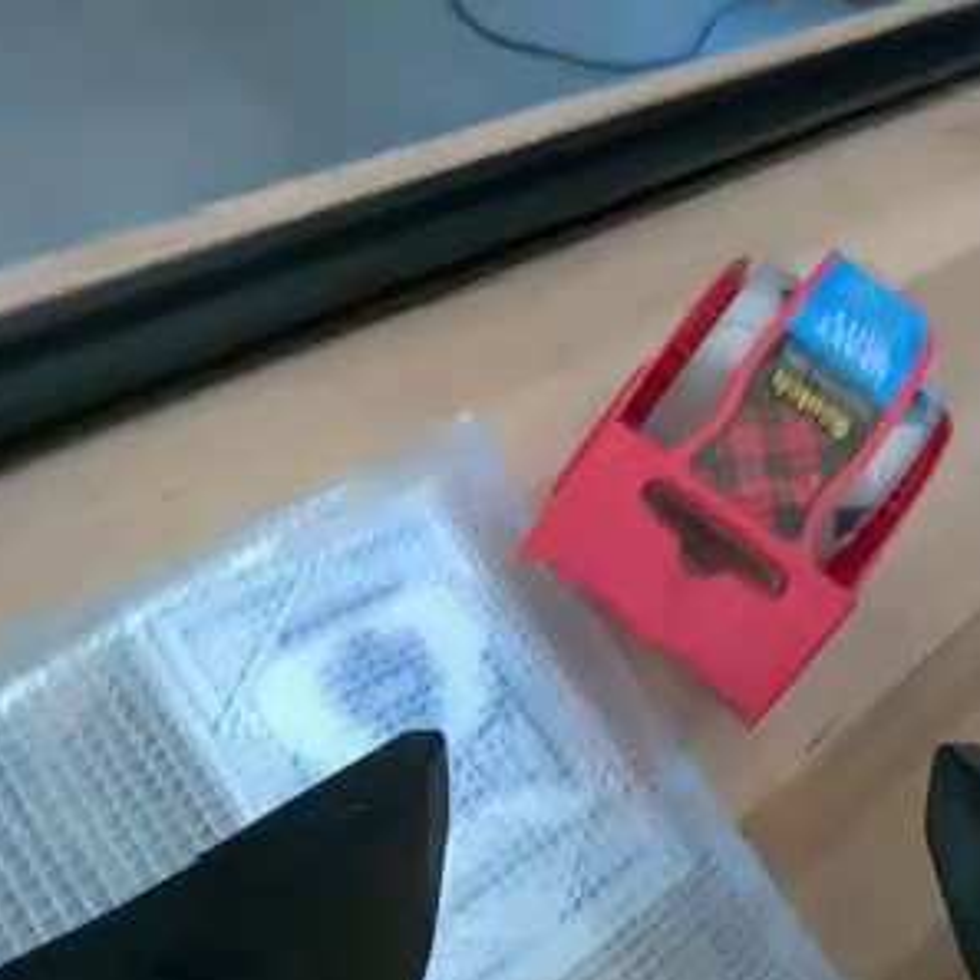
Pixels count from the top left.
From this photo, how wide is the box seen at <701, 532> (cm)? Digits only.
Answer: 6.1
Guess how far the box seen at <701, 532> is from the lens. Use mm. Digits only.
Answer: 200
